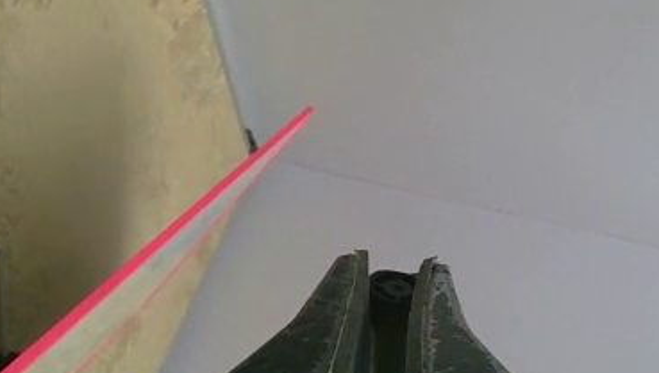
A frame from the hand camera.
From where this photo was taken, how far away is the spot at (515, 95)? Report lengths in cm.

About 82.4 centimeters.

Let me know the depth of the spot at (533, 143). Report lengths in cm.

About 88.2 centimeters from the camera.

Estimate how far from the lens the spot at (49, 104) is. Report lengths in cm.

It's about 62.1 centimeters away.

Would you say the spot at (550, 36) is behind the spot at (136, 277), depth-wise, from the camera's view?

Yes.

